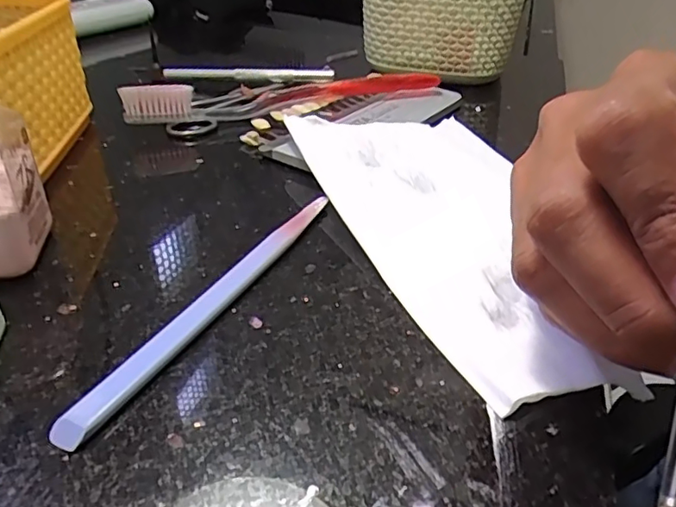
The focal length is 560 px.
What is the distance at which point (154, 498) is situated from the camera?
12.8 cm

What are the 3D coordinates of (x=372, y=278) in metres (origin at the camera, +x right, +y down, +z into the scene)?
(0.012, 0.009, 0.201)

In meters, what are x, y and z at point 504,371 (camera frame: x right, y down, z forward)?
(0.047, 0.033, 0.156)

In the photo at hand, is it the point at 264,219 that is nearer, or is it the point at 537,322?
the point at 537,322

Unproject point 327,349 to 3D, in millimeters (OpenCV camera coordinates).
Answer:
(-3, 29, 171)

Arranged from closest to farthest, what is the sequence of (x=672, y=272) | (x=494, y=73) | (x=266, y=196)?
(x=672, y=272) < (x=266, y=196) < (x=494, y=73)

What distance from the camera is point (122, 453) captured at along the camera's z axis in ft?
0.452

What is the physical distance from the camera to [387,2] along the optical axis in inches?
14.69

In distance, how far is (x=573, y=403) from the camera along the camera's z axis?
15.4cm

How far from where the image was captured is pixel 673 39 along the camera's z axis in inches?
41.76

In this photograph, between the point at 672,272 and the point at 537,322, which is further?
the point at 537,322

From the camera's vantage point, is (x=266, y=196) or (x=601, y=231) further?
(x=266, y=196)

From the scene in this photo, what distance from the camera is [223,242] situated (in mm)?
220

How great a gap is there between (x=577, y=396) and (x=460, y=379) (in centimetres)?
3.3

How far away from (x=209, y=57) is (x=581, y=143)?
68.7cm

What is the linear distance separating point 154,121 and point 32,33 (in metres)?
0.073

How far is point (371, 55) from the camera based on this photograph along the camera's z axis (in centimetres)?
40.4

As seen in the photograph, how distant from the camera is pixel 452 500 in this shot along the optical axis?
5.08 inches

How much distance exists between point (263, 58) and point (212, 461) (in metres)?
0.717

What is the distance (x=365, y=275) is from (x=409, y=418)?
0.065 meters

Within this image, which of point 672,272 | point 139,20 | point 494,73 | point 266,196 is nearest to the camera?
point 672,272

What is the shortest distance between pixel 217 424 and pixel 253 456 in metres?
0.014

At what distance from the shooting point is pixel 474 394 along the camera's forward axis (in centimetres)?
15.6
